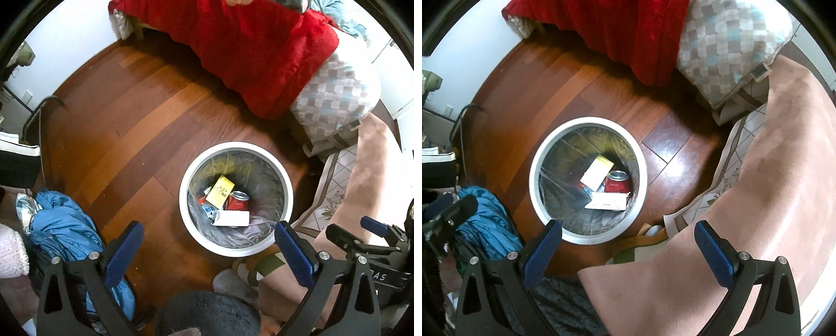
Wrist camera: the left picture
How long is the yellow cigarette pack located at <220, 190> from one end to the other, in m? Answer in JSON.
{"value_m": 0.092}

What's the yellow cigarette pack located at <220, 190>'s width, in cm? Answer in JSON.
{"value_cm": 5.5}

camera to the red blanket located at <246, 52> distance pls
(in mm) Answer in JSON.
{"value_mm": 408}

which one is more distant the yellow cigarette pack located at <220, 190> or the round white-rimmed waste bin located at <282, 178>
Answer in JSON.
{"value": "yellow cigarette pack"}

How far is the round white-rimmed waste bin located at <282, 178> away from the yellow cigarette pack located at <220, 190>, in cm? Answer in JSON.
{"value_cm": 19.8}

